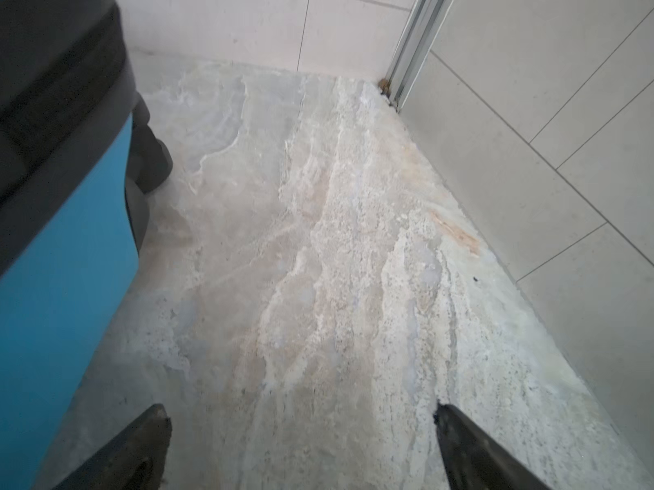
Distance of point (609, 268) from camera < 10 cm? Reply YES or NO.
NO.
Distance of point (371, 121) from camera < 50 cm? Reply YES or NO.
YES.
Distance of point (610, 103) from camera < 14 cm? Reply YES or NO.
NO.
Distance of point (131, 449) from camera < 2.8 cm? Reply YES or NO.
NO.
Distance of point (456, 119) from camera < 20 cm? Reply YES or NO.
NO.
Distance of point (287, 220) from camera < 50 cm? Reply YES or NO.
YES.
